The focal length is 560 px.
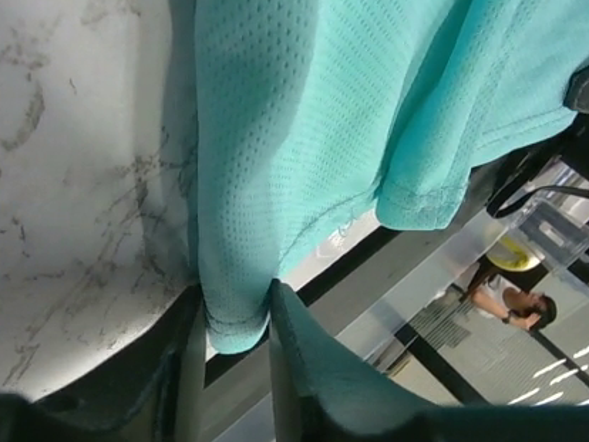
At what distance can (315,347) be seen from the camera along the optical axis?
3.94 inches

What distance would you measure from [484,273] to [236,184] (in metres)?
3.65

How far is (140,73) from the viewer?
0.251ft

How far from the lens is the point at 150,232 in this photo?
111 millimetres

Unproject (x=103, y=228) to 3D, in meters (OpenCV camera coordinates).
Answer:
(-0.034, 0.001, 0.097)

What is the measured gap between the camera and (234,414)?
12.74 inches

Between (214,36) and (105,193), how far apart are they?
1.26 inches

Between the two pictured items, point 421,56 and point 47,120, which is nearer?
point 47,120

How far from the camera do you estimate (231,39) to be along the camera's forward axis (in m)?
0.08

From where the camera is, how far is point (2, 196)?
7.3 centimetres

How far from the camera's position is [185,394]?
0.10 metres

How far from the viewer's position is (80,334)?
0.395ft

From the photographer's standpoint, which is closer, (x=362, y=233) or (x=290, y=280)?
(x=290, y=280)

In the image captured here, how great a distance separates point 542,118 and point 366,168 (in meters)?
0.10

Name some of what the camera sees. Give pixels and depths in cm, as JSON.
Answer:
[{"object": "teal hem", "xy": [346, 53], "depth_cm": 10.7}]

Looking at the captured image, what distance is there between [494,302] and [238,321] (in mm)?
3713

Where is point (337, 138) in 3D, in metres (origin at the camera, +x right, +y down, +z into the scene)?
(0.010, -0.019, 0.130)
